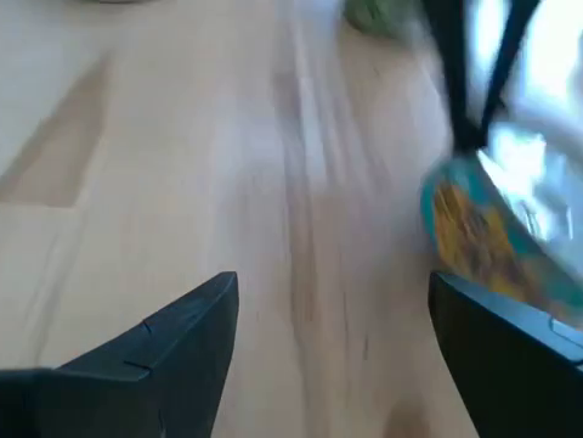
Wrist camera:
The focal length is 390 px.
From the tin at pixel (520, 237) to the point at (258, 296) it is 86 millimetres.
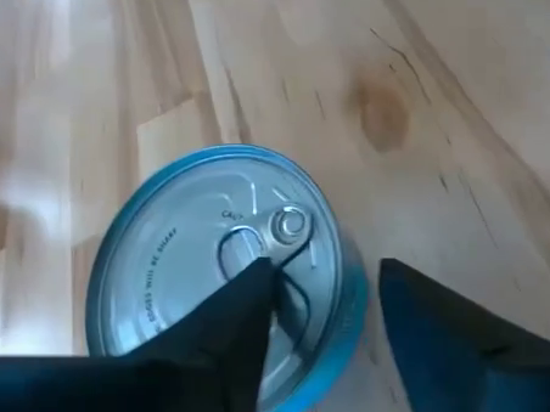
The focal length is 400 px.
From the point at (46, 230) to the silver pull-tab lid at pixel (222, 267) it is 133 millimetres.
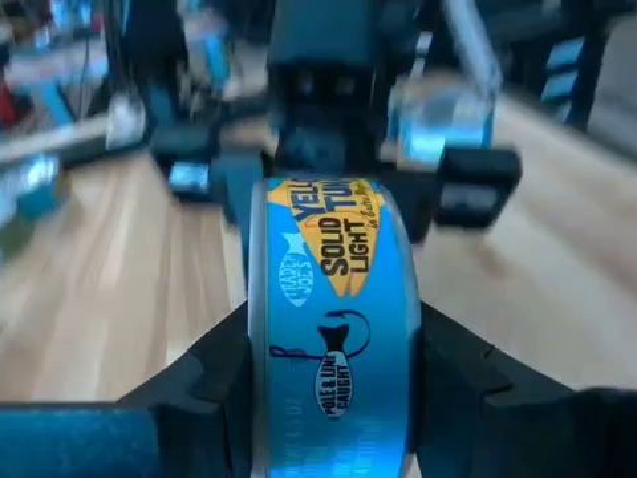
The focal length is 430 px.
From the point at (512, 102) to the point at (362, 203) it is 438 millimetres.
